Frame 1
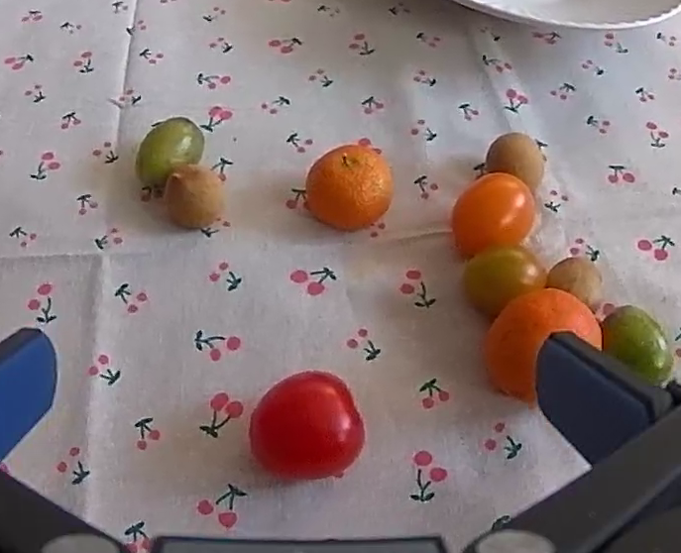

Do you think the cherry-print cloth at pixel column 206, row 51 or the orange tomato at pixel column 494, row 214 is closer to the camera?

orange tomato

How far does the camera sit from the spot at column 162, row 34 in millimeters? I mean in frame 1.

397

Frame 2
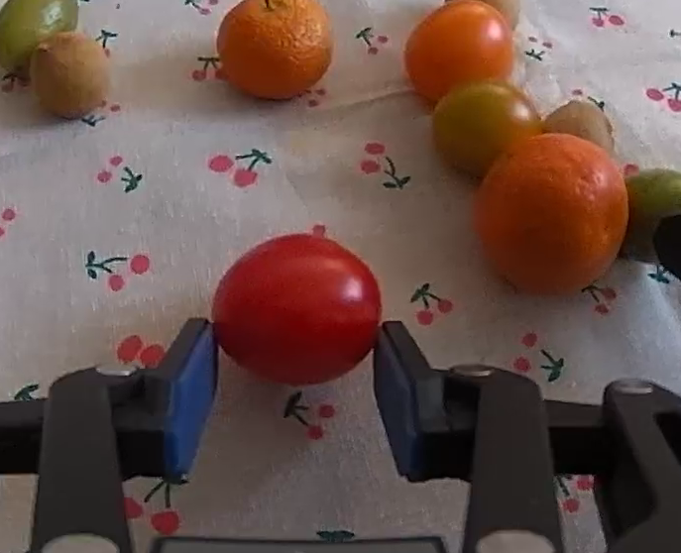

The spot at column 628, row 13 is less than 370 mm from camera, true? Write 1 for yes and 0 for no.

1

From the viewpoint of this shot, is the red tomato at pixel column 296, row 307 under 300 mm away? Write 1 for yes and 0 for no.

1

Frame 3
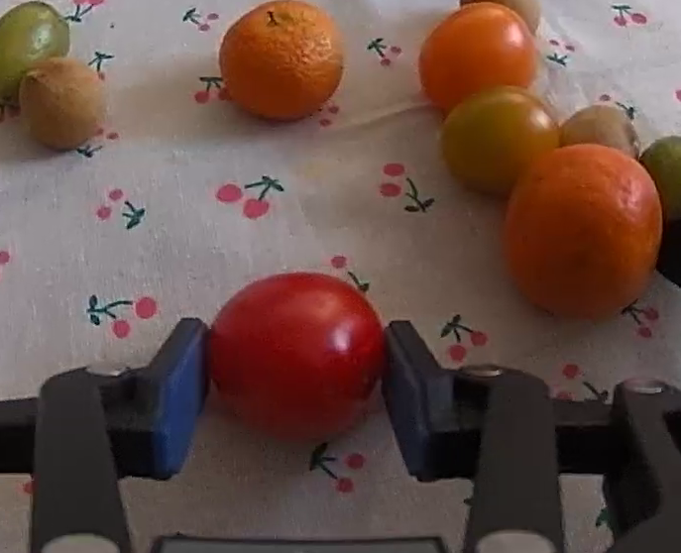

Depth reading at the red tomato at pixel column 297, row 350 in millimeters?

137

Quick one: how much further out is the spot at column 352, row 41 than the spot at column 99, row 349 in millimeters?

60

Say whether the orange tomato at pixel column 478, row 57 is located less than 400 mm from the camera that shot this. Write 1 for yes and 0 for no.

1

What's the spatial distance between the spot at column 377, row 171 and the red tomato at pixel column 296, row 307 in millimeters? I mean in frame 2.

88

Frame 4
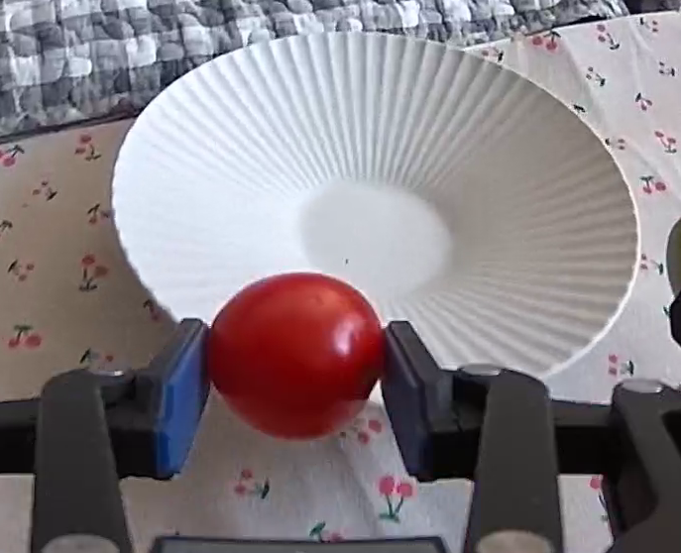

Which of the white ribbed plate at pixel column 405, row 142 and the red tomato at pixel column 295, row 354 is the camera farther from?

white ribbed plate

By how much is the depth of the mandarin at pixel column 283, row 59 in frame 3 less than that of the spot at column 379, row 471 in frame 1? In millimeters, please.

59

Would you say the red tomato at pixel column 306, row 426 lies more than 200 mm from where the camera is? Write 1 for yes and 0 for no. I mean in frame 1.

1

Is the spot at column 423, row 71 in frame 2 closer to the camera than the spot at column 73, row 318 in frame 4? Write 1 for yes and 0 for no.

1

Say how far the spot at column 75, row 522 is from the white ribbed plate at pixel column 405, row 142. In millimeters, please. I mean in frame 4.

301

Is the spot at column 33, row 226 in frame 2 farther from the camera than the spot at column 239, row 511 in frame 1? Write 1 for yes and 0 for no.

0

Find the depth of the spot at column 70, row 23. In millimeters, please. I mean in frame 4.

355

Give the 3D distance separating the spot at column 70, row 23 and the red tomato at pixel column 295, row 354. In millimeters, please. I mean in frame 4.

294

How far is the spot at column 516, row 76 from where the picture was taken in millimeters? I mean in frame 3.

202

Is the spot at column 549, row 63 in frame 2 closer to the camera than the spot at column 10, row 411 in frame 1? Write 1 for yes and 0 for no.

0

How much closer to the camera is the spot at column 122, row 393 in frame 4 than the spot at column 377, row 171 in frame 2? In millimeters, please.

113

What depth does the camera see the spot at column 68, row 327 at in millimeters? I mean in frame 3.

177

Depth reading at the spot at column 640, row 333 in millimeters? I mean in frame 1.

263

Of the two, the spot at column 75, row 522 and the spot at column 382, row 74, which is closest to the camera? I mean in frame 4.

spot at column 75, row 522

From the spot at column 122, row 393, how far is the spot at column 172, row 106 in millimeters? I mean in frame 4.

236

